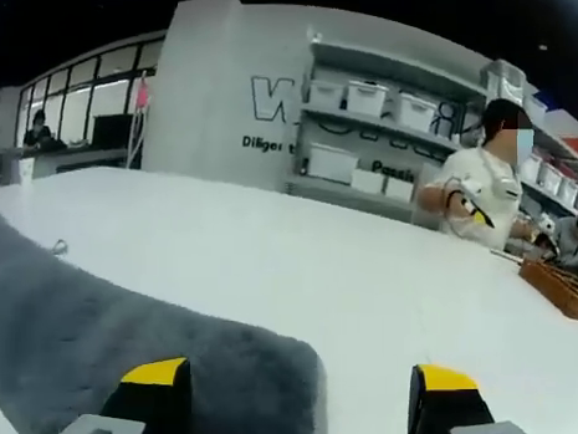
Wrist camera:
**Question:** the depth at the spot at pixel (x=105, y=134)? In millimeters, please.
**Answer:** Its depth is about 3123 millimeters.

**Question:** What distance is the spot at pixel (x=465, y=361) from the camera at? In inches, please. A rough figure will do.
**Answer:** Depth: 8 inches.

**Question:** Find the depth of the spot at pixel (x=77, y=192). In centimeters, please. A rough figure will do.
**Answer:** The depth is 55 centimeters.

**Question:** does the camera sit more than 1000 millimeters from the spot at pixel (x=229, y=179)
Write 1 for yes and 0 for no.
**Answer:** 1

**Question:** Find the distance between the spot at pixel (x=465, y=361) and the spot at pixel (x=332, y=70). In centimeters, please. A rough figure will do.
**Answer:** Somewhere around 255 centimeters.

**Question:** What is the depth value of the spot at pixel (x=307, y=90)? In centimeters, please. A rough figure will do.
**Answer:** The depth is 230 centimeters.

